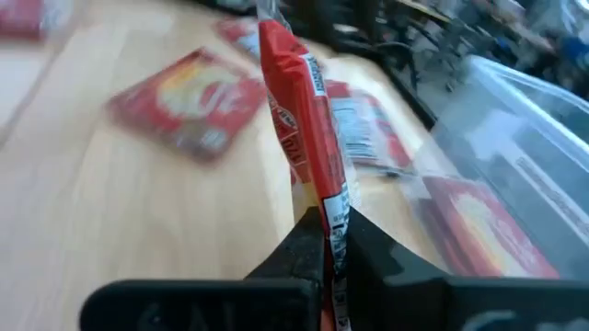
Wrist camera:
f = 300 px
**Find which of pixel <505, 178> and pixel <218, 271> lies farther from the camera.**
pixel <505, 178>

**Determine the distance from pixel <369, 48> to pixel <537, 82>. [inches] Leave out the unit.**
14.6

**Estimate the depth separation of pixel <369, 48> relative to pixel <148, 56>. [inches] Leave out the unit.**
11.1

**How distant is pixel <148, 56> from pixel <218, 271>? [inches] Leave out the unit.**
10.5

**Please tell me whether pixel <48, 77> or pixel <537, 82> is farther from the camera.**
pixel <537, 82>

**Say how far pixel <48, 77> is from pixel <8, 274>. [inches] Leave out the unit.**
7.2

